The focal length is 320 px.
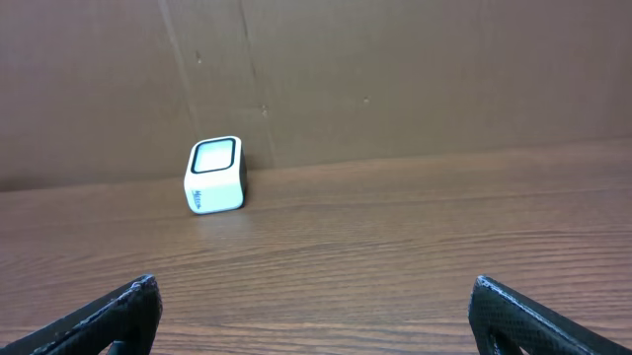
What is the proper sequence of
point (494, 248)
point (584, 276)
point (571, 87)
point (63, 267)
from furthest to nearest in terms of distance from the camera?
point (571, 87) > point (63, 267) > point (494, 248) > point (584, 276)

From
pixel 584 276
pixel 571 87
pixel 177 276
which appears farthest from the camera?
pixel 571 87

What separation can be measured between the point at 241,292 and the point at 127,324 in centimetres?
29.5

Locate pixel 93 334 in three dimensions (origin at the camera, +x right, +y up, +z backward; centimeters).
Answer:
(-4.7, -3.4, -6.8)

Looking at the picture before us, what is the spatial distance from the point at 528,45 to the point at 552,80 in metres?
0.077

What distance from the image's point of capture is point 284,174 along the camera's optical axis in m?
0.632

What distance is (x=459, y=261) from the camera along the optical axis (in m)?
0.353

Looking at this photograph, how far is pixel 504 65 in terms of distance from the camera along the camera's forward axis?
0.542 meters

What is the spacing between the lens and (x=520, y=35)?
520 mm

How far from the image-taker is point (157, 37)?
22.87 inches

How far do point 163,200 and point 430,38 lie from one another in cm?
55.7

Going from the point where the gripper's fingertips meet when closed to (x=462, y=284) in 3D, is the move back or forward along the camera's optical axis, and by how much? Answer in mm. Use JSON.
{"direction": "forward", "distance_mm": 230}

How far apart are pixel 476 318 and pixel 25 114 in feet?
2.973

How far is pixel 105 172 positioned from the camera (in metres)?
0.721

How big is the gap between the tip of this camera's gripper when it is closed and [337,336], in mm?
227

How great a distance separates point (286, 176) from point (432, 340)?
0.409m

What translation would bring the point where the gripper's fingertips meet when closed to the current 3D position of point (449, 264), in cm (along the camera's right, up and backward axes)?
(15.1, -6.3, -25.8)

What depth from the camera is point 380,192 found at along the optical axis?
515 millimetres

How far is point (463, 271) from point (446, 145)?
0.330 metres

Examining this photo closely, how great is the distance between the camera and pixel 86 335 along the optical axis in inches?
2.61

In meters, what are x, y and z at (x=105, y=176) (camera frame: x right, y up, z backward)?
(-0.474, 0.000, -0.725)

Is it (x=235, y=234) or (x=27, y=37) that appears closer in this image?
(x=235, y=234)

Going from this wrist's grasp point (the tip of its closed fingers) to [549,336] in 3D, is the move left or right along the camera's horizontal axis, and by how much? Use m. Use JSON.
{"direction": "right", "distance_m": 0.047}

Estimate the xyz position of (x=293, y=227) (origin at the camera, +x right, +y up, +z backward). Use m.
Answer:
(-0.028, -0.073, -0.461)

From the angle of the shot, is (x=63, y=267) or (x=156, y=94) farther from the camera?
(x=156, y=94)

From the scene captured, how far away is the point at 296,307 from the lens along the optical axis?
0.329 m

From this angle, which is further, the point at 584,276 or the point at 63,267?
the point at 63,267
